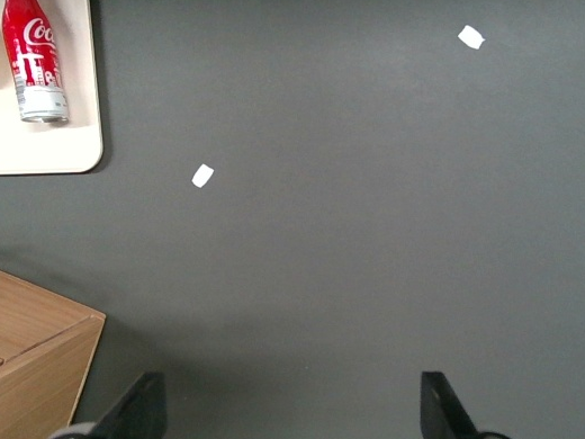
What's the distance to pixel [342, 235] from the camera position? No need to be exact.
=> The camera is 564 mm from pixel [342, 235].
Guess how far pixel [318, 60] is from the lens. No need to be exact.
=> The camera is 549 mm from pixel [318, 60].
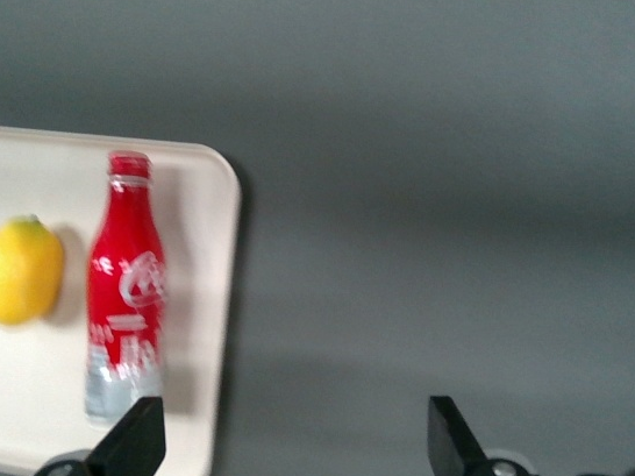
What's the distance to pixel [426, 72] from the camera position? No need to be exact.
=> The camera is 338 mm from pixel [426, 72].
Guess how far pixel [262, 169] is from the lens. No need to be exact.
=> The camera is 349 mm from pixel [262, 169].
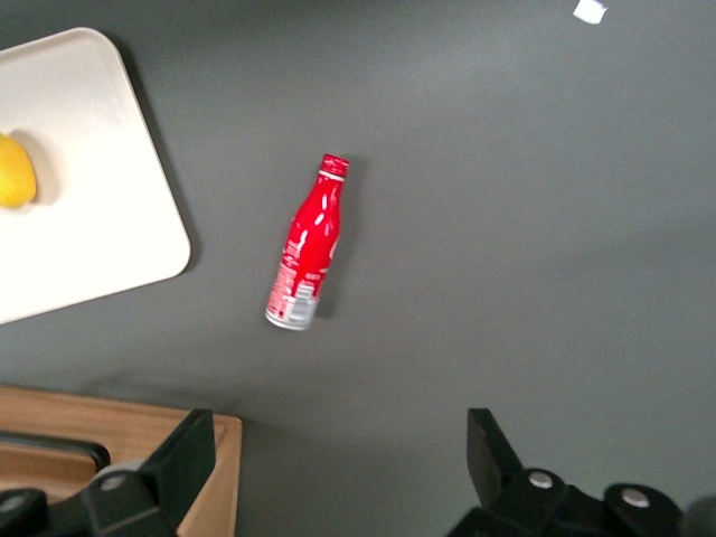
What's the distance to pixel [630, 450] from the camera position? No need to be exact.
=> The camera is 540 mm from pixel [630, 450].
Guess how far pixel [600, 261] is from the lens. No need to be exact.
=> The camera is 490 mm from pixel [600, 261].
